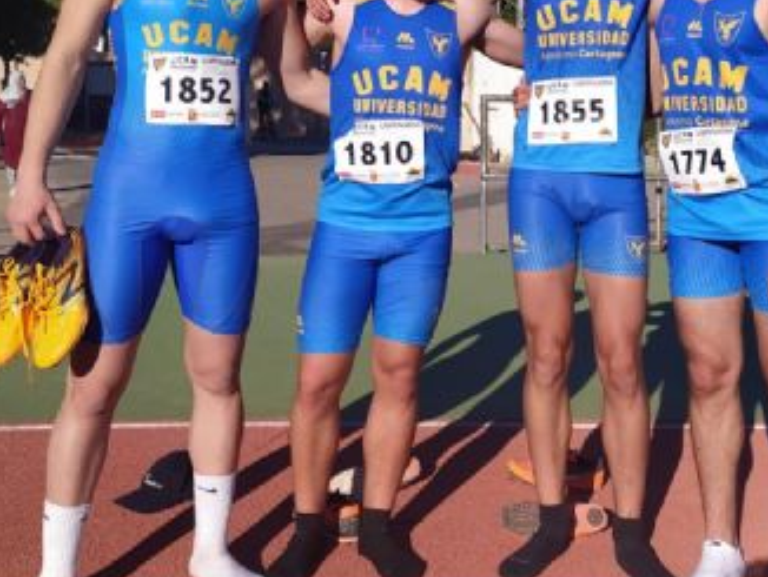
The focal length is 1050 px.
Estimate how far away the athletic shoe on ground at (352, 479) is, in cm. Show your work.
Endpoints: (327, 491), (422, 465)
Actual size ~ 38.7 cm
Apparent size = sqrt((422 - 327)**2 + (491 - 465)**2) = 98 px
Depth = focal length * actual size / apparent size = 1050 * 38.7 / 98 = 414.6 cm
